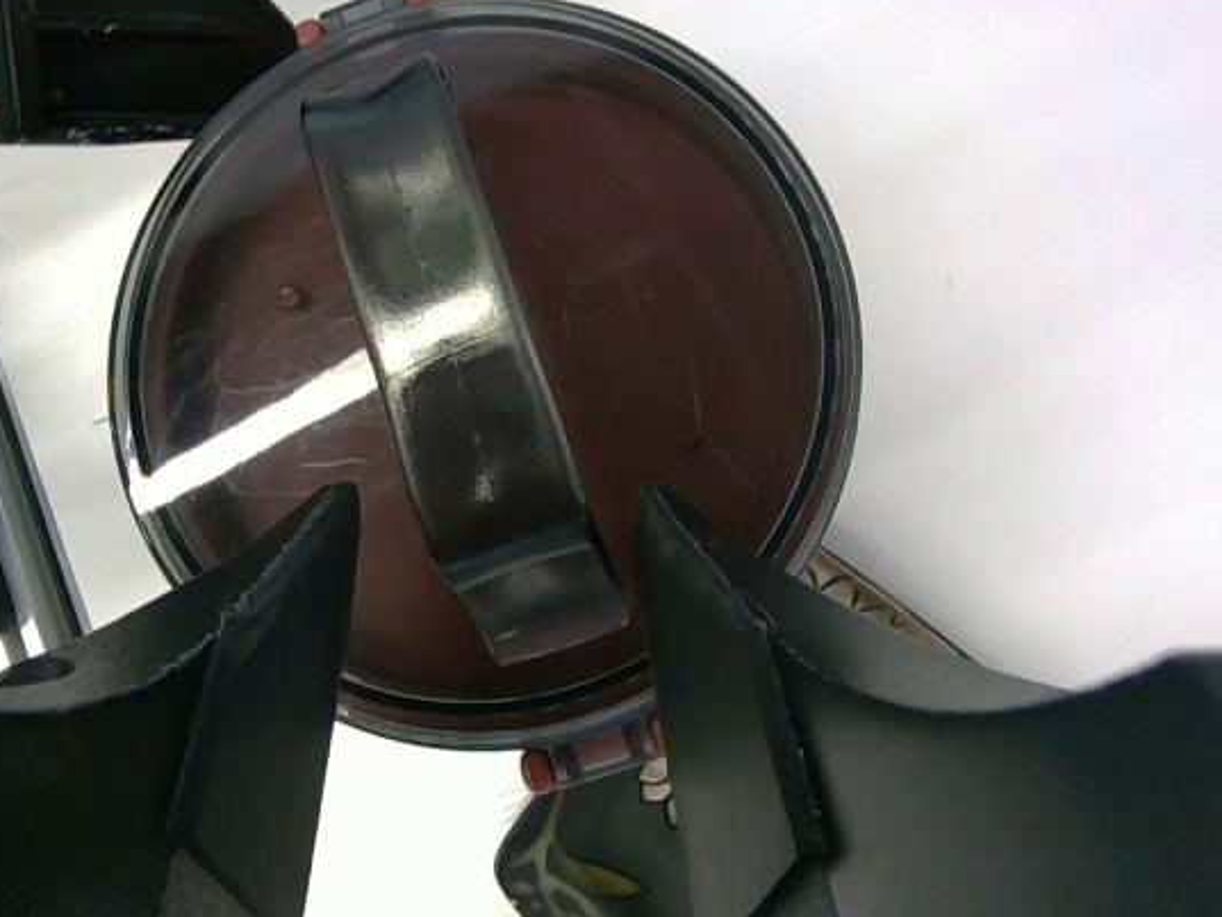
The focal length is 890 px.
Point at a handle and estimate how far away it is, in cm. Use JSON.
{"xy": [510, 535], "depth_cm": 11.5}
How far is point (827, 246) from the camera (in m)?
0.155
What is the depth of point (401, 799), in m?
0.386
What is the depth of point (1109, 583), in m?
0.364
